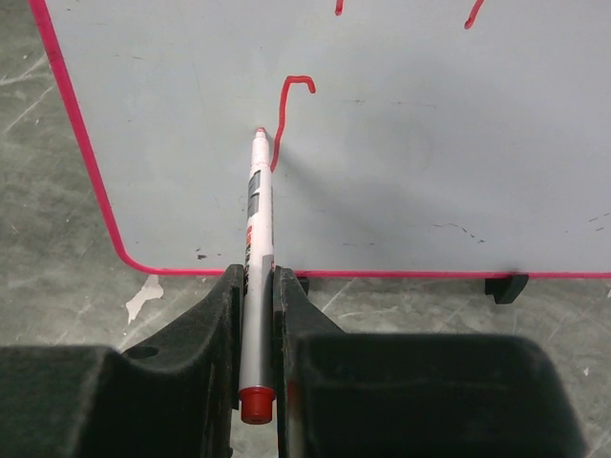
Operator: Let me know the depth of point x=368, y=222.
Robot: 25 centimetres.
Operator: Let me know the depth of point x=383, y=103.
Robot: 19 centimetres.
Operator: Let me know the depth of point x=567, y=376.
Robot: 34 centimetres.
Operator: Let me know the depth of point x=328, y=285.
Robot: 31 centimetres.
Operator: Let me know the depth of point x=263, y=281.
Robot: 13 centimetres.
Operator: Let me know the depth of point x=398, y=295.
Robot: 32 centimetres.
